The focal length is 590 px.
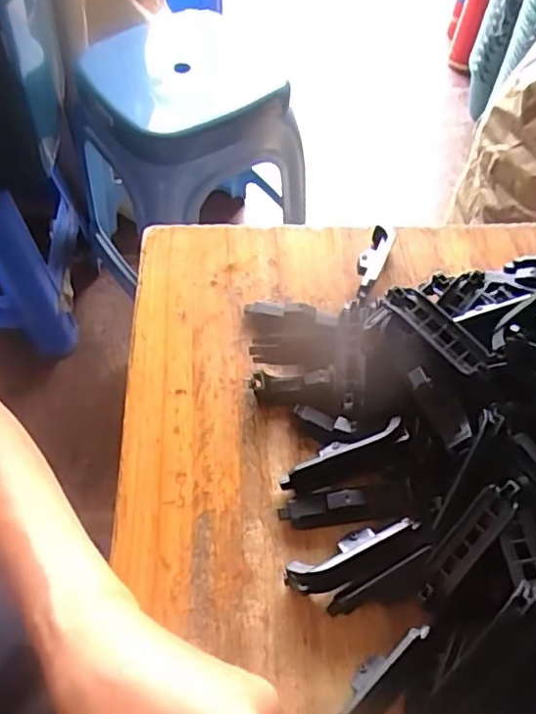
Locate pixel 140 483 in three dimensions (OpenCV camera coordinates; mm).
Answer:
(-70, 70, 324)

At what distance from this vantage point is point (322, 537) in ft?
1.027

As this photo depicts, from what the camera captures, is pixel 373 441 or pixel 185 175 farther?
pixel 185 175

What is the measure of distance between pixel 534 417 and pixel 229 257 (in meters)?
0.219

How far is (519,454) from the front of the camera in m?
0.293

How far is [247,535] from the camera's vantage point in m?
0.312

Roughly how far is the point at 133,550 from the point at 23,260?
0.908 meters

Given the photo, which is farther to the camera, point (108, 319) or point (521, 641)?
point (108, 319)

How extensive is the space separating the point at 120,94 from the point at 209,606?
3.529ft

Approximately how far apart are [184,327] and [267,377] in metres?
0.066

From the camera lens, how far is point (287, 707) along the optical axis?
0.274 meters

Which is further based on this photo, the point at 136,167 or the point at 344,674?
the point at 136,167

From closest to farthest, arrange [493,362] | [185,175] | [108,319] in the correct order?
[493,362] < [185,175] < [108,319]

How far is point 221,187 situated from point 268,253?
26.78 inches

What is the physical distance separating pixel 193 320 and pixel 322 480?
0.439 feet

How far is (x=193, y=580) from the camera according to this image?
0.983ft

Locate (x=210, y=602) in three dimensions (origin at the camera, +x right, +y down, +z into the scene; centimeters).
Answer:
(-2.9, 12.4, 29.4)

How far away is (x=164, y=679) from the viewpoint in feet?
0.690

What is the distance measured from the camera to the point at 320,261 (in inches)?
16.04

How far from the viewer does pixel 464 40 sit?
1.534m

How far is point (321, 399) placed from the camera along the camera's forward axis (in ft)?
1.120

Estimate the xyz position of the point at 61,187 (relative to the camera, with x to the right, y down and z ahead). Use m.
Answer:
(-0.456, -0.372, 1.318)

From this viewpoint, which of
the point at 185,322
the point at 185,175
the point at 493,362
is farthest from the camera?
the point at 185,175
